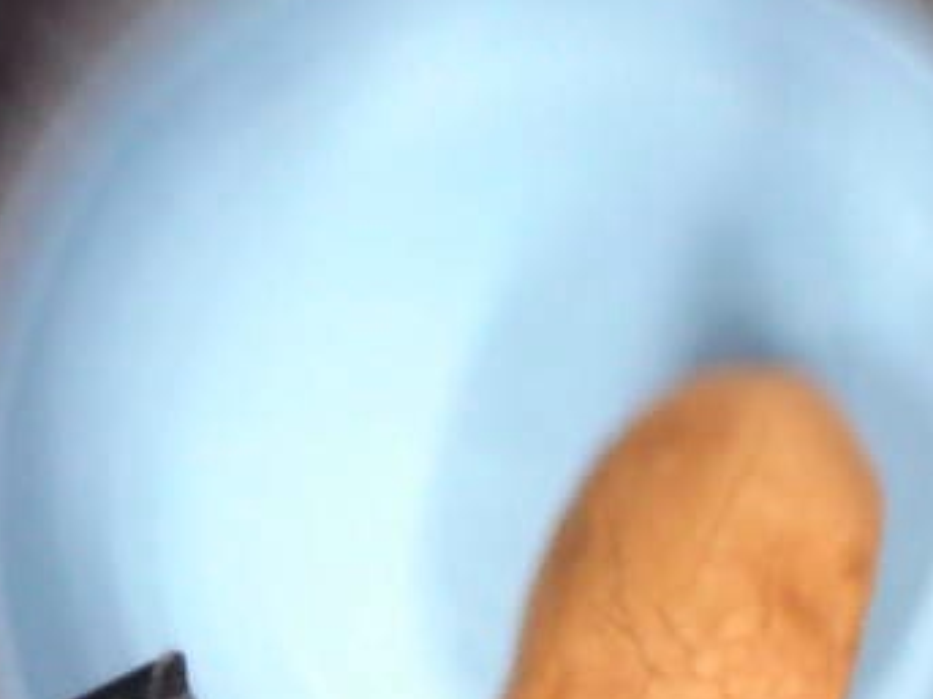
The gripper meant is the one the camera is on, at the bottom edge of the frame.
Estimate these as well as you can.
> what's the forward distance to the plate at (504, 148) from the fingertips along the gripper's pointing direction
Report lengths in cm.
11.8
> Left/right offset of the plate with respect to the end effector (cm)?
left 2.3
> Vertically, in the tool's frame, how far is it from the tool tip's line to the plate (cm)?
up 4.2
